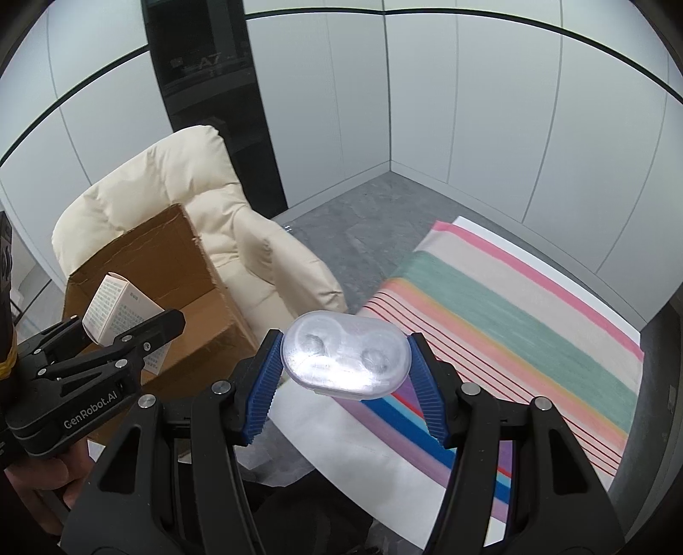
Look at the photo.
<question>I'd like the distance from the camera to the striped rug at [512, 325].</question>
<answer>Estimated at 35.9 centimetres.</answer>
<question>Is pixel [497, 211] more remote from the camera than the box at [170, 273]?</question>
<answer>Yep</answer>
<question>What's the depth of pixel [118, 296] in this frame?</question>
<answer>It's 11.0 centimetres away.</answer>
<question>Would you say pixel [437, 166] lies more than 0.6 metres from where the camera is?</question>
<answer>Yep</answer>
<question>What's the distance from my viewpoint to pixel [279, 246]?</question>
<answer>Depth: 42.7 centimetres.</answer>
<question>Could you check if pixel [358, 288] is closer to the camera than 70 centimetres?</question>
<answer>Nope</answer>
